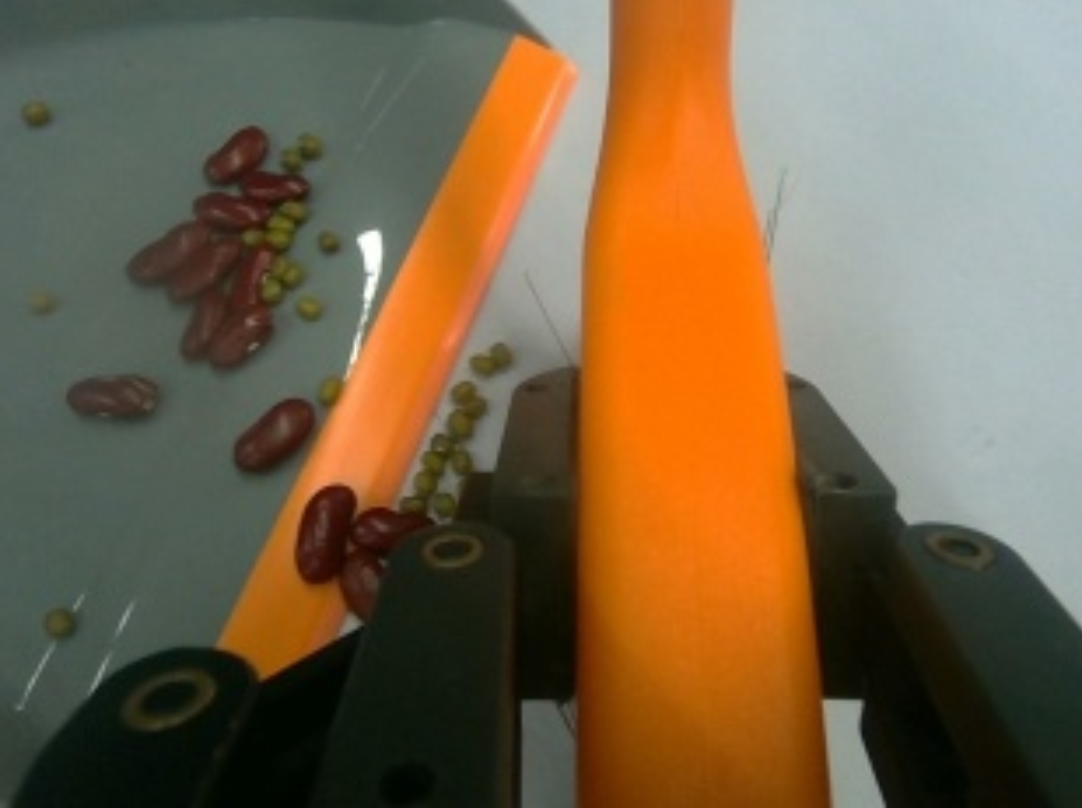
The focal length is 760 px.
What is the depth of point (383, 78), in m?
0.180
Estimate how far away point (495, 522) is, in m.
0.077
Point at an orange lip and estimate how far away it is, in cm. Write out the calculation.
Pixel: (432, 302)
Edge pixels: (366, 343), (445, 381)
Apparent size = √((445 - 366)² + (381 - 343)²) = 88 px
Actual size ≈ 1.7 cm
Depth = focal length · actual size / apparent size = 760 · 1.7 / 88 = 14.7 cm
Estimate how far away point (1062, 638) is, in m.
0.059
